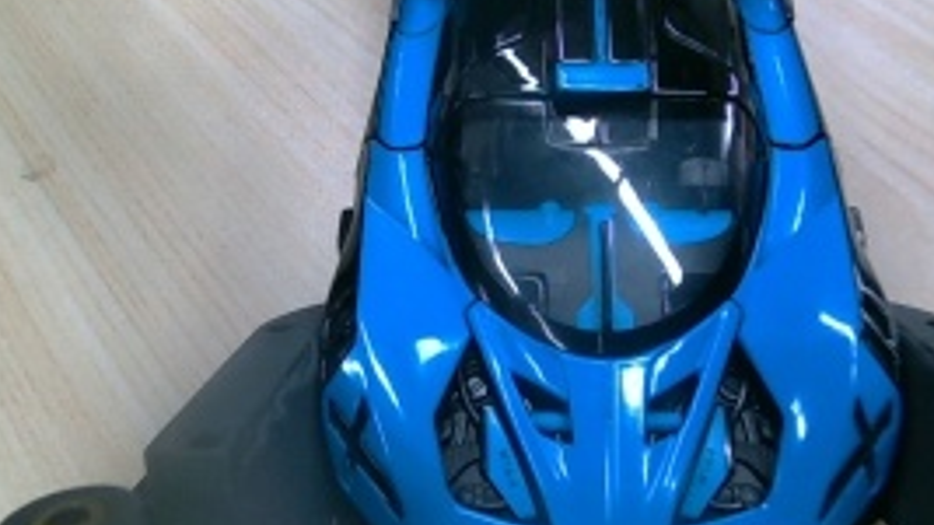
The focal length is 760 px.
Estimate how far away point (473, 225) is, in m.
0.093
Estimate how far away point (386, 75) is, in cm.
11.0
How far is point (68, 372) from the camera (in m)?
0.112
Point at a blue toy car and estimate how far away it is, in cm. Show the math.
Position in the image: (610, 414)
Edge pixels: (334, 281), (872, 281)
Size in pixels = 872 − 334 = 538 px
Real size ≈ 5.7 cm
Depth = focal length × real size / size in pixels = 760 × 5.7 / 538 = 8.1 cm
